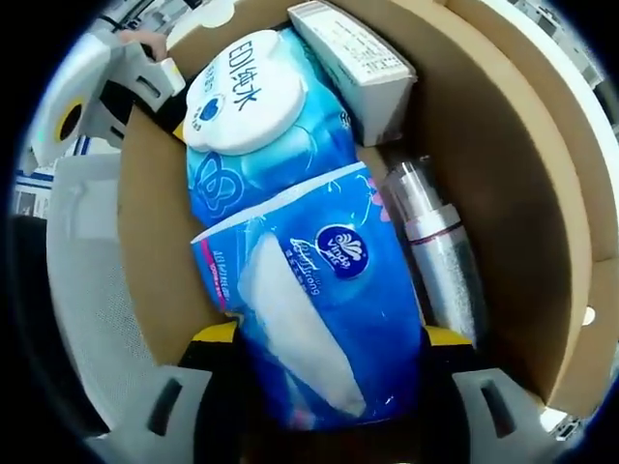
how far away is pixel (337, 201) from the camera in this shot Approximately 3 in.
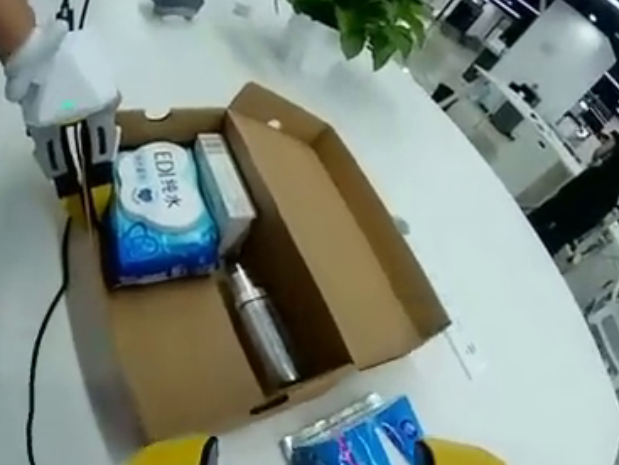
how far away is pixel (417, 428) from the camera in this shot Approximately 10 in.
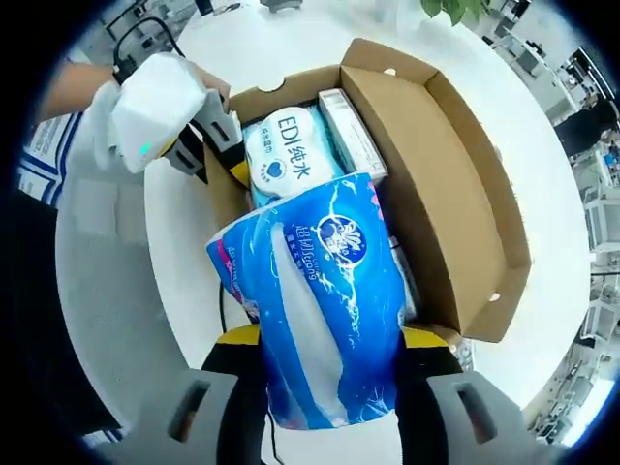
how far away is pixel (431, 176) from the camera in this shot Approximately 6 in.
